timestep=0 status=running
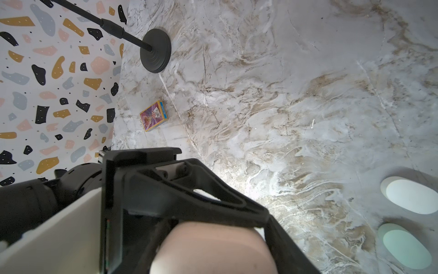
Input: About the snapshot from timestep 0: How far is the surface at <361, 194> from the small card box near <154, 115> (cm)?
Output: 50.8
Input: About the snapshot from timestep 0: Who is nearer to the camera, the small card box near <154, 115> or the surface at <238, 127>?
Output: surface at <238, 127>
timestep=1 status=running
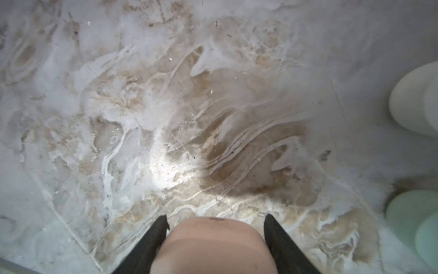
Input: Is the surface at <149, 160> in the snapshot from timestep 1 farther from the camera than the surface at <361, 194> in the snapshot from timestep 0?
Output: No.
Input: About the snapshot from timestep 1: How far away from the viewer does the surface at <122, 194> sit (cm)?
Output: 14.8
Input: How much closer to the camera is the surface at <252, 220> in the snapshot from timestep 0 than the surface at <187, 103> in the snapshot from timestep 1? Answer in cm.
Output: 4.6
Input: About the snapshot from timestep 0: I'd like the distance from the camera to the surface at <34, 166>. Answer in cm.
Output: 48.4
